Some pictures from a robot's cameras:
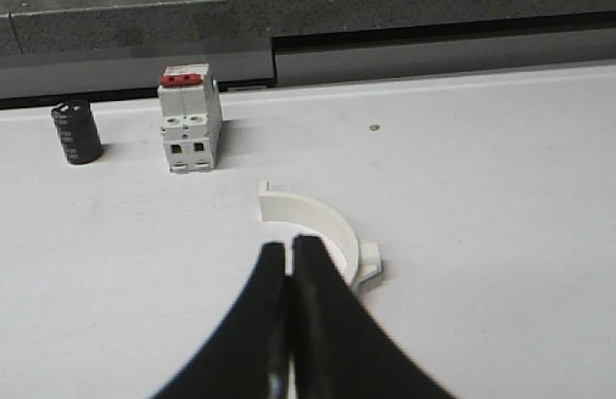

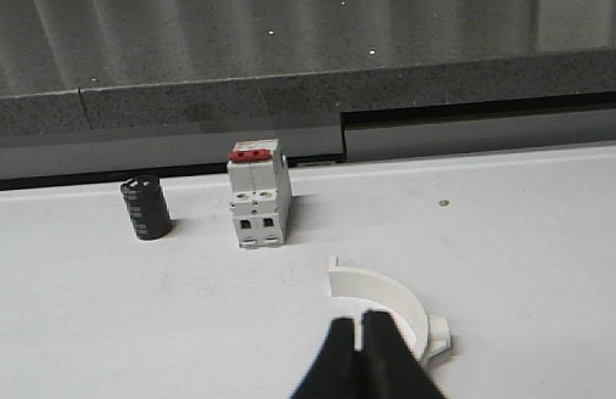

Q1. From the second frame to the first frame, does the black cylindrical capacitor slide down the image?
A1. No

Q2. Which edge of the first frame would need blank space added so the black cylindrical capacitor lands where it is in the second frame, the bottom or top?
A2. Top

